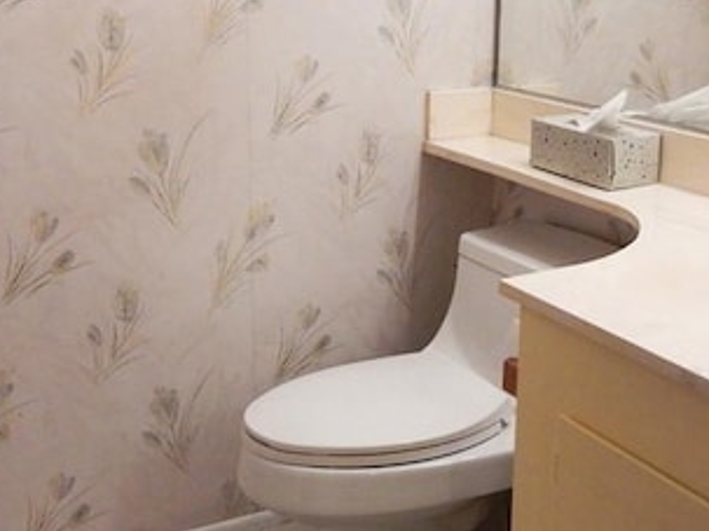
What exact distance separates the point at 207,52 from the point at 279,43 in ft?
0.46

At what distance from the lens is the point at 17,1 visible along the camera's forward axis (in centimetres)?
160

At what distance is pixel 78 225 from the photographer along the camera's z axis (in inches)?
69.0

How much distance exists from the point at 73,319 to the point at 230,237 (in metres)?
0.32

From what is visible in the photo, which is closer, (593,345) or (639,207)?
(593,345)

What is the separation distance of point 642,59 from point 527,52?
0.29 m

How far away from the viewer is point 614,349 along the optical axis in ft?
3.52

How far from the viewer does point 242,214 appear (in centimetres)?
189

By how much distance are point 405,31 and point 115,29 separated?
576 mm

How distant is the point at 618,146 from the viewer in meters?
1.63

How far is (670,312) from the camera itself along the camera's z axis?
43.8 inches

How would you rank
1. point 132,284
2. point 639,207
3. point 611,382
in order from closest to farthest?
point 611,382 < point 639,207 < point 132,284

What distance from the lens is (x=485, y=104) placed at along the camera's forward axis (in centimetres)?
207

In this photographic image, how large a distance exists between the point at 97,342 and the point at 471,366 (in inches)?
27.3

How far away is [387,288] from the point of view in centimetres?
210

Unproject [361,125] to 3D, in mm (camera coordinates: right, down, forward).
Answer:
(14, -280, 1950)

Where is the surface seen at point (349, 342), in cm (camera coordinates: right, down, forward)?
(-1, 16, 209)

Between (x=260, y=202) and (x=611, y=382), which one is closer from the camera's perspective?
(x=611, y=382)

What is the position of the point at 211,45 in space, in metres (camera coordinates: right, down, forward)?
(-0.26, -0.40, 1.76)

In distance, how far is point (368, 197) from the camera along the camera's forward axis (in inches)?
79.1

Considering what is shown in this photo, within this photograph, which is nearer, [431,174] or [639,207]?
[639,207]

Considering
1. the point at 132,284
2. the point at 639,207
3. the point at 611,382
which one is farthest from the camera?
the point at 132,284

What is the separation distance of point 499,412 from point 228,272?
0.59m
